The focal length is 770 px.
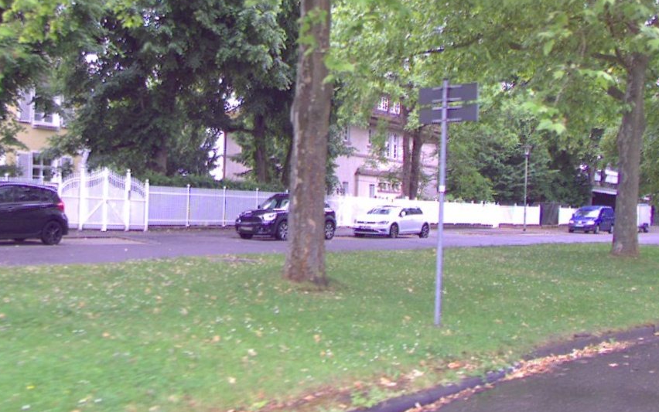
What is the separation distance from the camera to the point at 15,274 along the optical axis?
972 cm

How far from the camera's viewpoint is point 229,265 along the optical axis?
12634 mm

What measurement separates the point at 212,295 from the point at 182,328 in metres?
1.91

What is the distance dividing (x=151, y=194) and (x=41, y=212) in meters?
10.1

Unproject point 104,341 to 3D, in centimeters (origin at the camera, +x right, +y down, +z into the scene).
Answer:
(-206, 120, 682)

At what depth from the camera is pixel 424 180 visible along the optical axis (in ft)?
161

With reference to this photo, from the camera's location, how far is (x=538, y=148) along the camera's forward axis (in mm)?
58035

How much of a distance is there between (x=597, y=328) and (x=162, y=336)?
6275mm

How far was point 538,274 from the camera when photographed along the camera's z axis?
16853mm

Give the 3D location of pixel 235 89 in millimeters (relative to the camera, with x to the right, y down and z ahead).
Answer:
(-4821, -5722, 39047)

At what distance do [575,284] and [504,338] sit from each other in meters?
7.08

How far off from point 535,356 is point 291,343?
2991 millimetres

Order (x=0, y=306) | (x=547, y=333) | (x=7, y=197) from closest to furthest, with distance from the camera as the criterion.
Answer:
(x=0, y=306), (x=547, y=333), (x=7, y=197)

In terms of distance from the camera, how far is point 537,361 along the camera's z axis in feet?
29.5

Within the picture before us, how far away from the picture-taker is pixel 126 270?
36.6 ft

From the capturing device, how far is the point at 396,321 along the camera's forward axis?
9.60 m

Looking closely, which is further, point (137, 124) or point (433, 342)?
point (137, 124)

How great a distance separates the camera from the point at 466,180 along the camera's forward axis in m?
48.2

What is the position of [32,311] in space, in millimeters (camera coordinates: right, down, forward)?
(-3022, 1043, 7439)

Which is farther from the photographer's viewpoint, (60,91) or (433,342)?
(60,91)

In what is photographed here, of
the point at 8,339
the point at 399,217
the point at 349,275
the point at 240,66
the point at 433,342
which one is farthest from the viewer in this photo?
the point at 399,217

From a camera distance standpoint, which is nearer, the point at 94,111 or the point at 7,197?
the point at 7,197

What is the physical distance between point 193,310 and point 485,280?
283 inches
